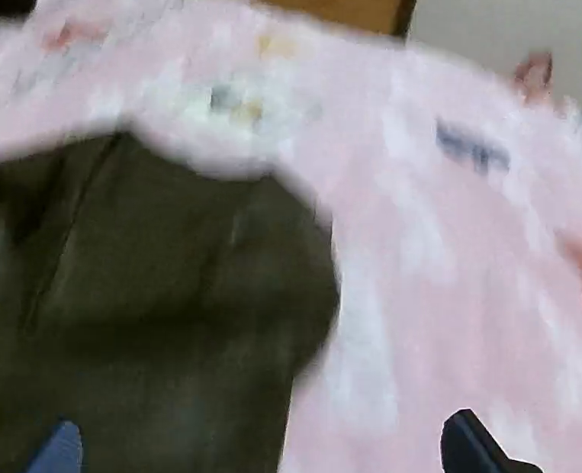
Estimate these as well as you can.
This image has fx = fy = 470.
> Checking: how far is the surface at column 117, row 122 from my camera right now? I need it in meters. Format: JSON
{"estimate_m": 0.536}
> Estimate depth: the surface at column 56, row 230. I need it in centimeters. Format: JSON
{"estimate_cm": 35.5}
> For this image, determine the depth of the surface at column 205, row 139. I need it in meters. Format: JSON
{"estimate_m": 0.538}
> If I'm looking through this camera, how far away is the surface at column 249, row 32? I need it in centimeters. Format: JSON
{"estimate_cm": 82.4}
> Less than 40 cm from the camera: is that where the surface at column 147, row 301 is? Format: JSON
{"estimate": true}
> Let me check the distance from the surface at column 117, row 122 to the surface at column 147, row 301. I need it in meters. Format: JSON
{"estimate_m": 0.308}
